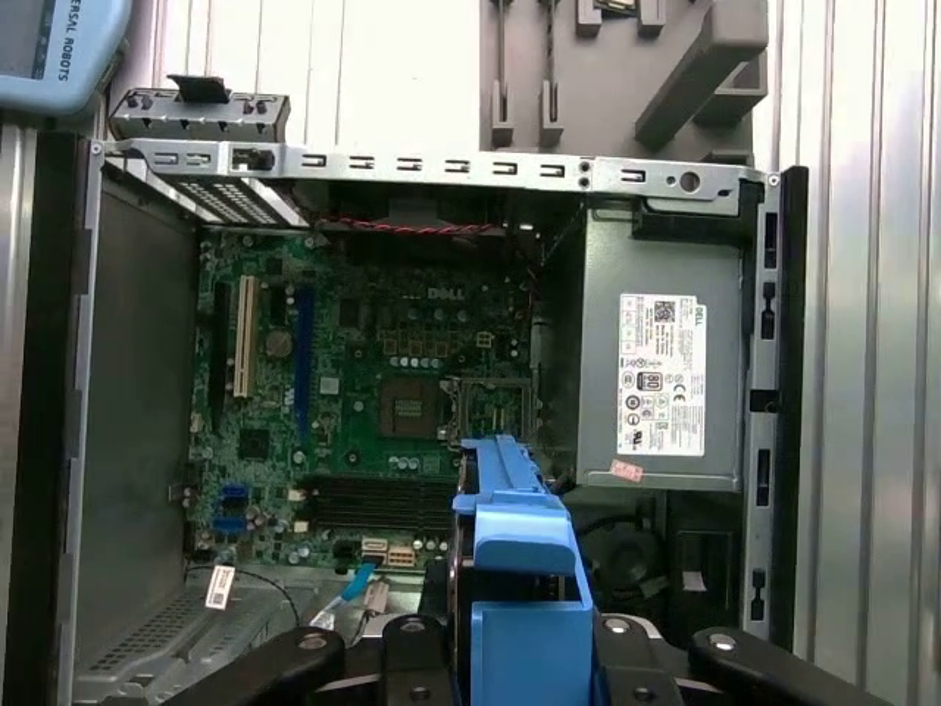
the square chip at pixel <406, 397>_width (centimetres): 4
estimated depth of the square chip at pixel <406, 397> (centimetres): 42
